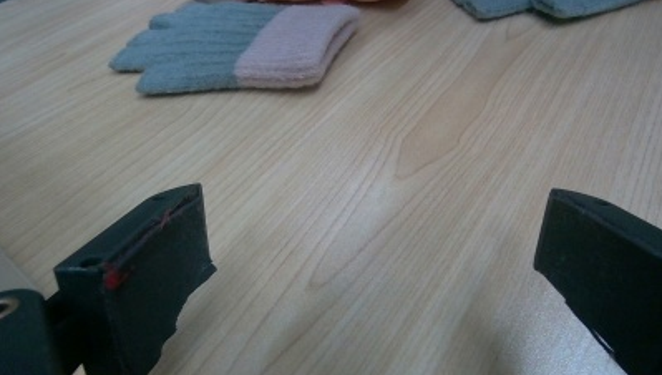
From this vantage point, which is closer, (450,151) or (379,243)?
(379,243)

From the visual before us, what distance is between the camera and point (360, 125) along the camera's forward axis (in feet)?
0.590

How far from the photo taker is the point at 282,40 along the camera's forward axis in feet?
0.695

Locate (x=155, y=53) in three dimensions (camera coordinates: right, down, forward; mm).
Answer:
(-117, -89, 242)

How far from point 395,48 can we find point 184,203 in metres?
0.180

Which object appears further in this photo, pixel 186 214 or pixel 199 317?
pixel 199 317

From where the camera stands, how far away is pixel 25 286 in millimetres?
128

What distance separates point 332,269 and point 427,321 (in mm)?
37

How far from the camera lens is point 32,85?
254 mm

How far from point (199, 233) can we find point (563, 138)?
154 mm

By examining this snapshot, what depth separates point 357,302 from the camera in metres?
0.121

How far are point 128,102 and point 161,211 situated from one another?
0.177 metres

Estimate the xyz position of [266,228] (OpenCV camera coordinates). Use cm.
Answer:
(-2.6, 1.6, 14.6)

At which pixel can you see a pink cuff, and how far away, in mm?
(291,47), 203 mm

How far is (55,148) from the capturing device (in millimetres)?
201

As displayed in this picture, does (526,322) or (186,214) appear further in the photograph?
(526,322)

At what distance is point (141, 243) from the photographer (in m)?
0.069

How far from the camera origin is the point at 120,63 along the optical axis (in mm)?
244
